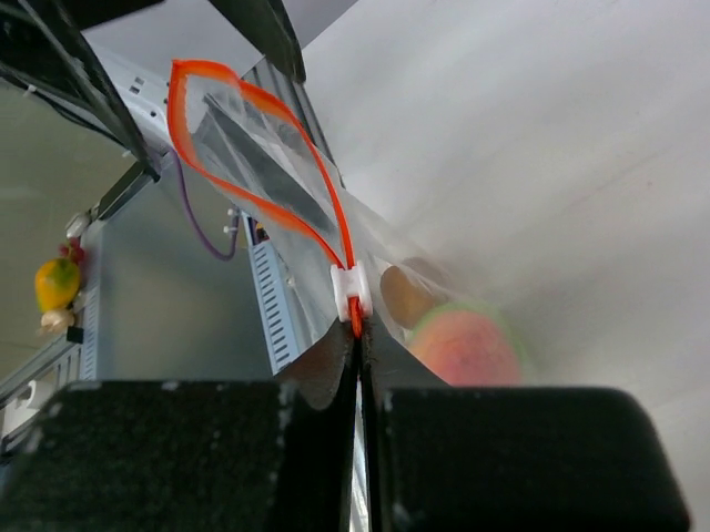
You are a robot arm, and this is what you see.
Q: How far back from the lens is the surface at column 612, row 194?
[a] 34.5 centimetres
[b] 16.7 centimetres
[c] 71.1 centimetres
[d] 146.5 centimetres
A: a
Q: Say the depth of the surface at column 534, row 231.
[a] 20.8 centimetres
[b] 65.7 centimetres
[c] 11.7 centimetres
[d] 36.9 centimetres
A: d
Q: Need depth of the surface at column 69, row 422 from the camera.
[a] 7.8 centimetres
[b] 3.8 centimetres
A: b
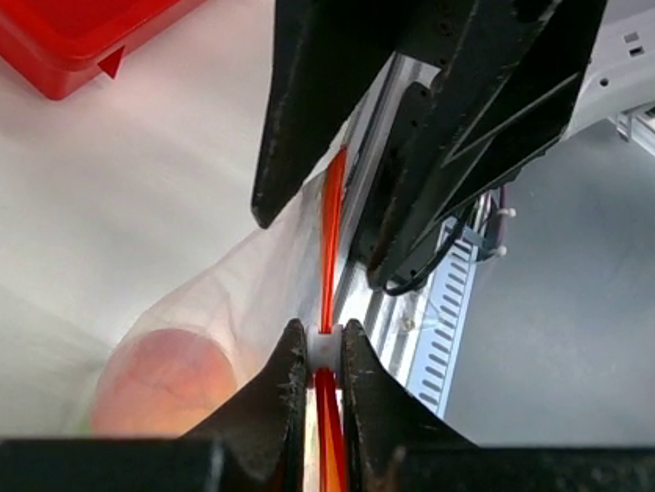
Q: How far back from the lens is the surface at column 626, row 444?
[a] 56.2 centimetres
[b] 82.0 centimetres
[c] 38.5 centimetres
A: a
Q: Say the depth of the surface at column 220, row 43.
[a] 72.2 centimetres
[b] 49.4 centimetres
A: b
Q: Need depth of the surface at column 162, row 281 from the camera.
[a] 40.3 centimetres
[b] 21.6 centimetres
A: a
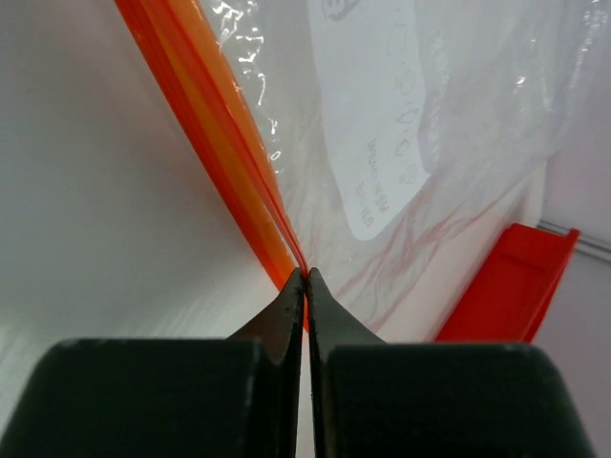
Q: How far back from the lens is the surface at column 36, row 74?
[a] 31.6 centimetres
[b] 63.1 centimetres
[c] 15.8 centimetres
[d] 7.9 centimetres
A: d
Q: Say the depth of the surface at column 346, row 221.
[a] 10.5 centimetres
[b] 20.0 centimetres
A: b
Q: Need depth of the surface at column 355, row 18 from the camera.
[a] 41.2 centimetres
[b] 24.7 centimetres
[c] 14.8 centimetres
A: c
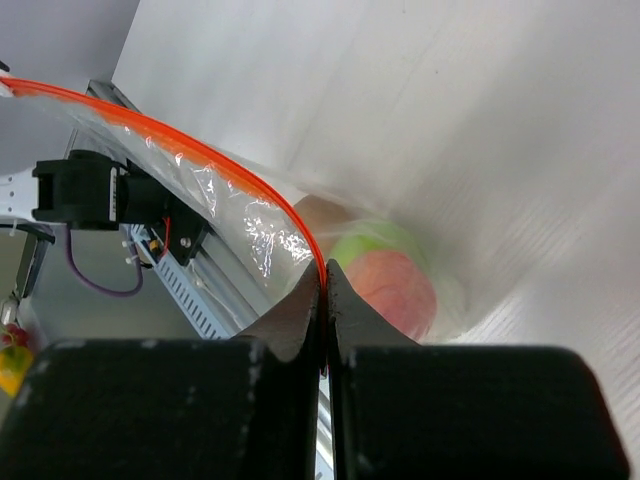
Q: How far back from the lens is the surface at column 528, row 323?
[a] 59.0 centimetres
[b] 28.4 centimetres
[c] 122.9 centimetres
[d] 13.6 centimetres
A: b
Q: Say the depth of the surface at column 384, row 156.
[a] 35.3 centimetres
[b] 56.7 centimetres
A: a
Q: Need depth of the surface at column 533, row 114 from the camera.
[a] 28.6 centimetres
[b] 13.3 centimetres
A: a
